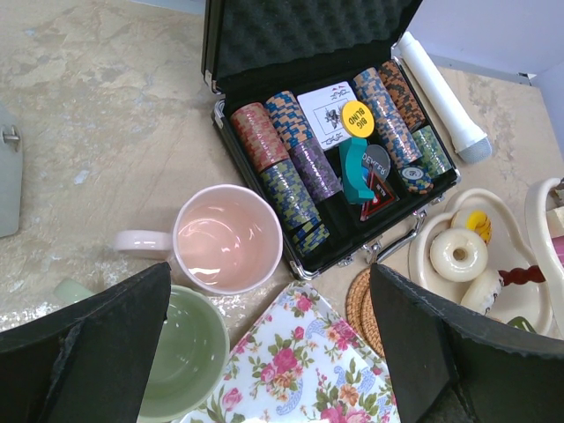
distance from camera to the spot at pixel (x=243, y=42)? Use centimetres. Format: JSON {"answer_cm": 33}
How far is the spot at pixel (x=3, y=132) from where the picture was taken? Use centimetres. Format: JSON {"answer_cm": 26}
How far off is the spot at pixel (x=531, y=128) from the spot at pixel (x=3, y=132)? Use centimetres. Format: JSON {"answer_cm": 82}
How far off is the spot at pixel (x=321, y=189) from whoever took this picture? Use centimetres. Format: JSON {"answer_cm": 37}
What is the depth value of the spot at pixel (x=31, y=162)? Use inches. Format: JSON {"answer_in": 12}
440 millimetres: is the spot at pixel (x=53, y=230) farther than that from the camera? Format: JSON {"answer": false}
